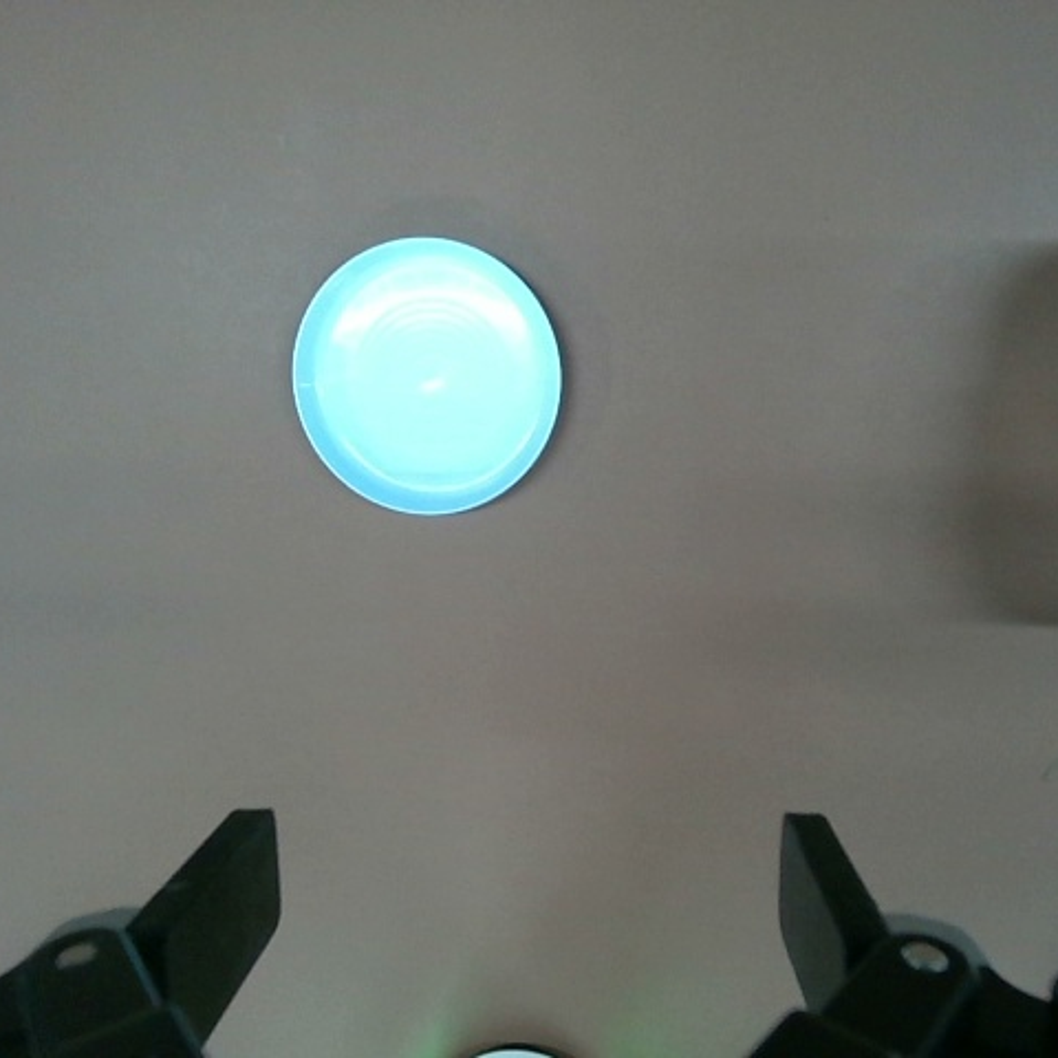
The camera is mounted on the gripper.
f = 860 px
How wide is the light blue plate from the gripper's point of view?
[A] 10.5 cm [B] 31.9 cm [C] 18.3 cm

C

